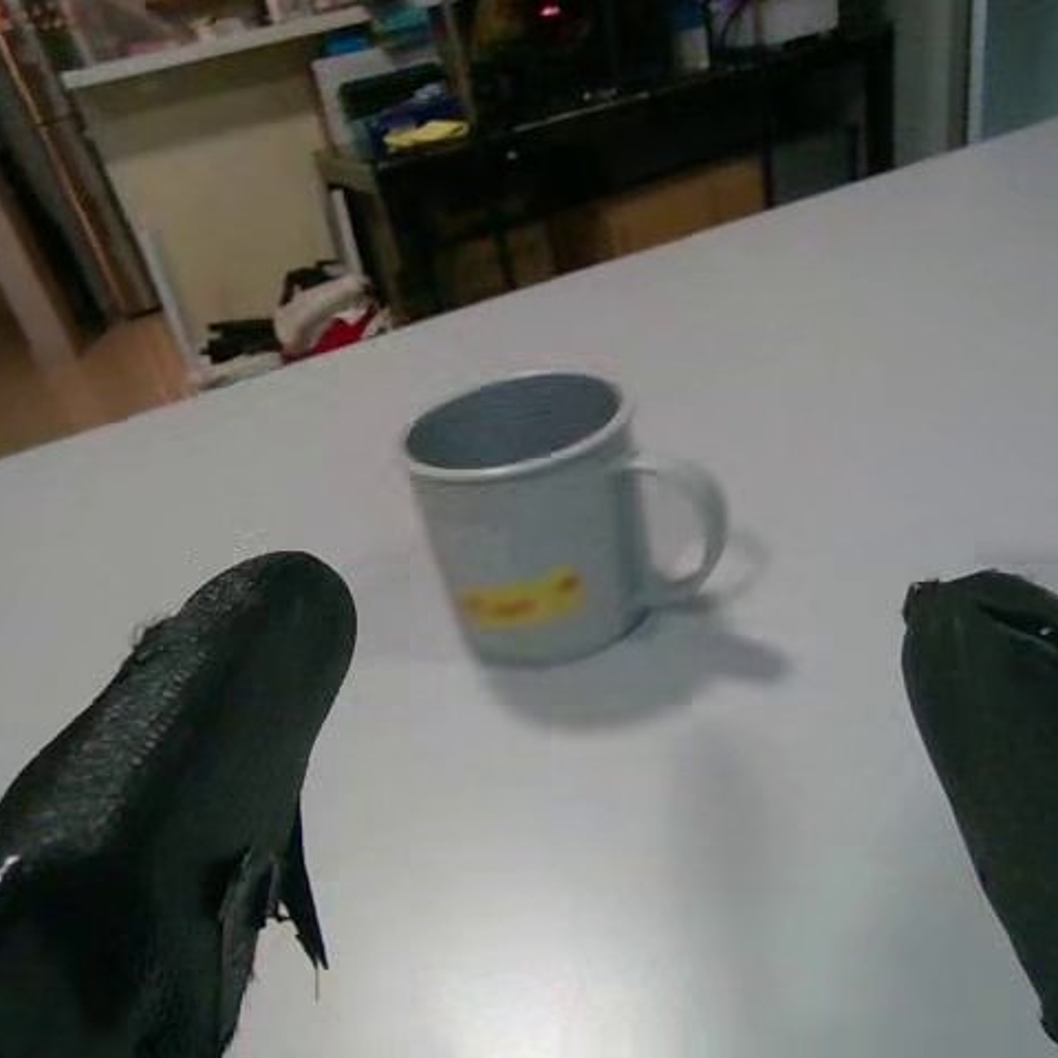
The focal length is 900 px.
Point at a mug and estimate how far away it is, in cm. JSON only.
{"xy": [532, 510], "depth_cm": 28.5}
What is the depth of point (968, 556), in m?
0.329
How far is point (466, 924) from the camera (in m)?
0.240
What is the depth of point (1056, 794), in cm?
7.5
